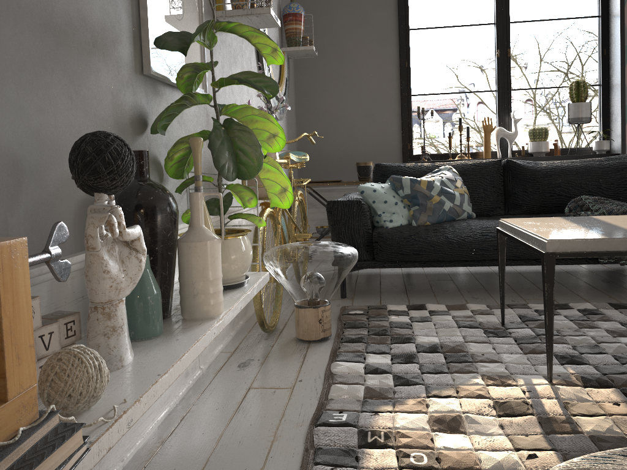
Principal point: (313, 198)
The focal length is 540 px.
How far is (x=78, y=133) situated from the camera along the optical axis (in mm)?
1331

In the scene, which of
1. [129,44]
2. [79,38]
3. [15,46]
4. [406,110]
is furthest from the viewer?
[406,110]

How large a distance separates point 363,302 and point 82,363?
2.33 meters

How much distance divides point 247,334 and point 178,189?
1.06m

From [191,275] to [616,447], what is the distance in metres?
1.19

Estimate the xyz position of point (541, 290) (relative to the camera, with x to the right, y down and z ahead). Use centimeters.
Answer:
(134, 55, 318)

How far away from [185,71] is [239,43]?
45.3 inches

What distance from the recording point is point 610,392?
5.73 feet

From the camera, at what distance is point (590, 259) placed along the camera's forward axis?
299cm

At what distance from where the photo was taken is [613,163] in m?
3.53

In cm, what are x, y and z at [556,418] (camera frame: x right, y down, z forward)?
(70, 64, 157)

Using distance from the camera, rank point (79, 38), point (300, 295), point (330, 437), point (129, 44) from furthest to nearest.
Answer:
point (300, 295) → point (129, 44) → point (330, 437) → point (79, 38)

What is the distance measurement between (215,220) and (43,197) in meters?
1.20

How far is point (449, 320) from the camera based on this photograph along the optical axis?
2583 mm

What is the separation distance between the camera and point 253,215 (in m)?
1.88

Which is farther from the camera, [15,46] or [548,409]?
[548,409]

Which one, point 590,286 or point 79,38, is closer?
point 79,38

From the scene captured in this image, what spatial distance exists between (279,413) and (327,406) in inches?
6.0

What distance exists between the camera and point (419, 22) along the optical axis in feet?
113

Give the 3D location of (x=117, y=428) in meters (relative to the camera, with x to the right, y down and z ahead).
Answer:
(-0.31, 0.37, 0.86)

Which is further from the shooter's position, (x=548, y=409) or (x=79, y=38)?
(x=548, y=409)

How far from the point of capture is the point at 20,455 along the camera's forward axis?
0.66 meters

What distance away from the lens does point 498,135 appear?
15.4 ft
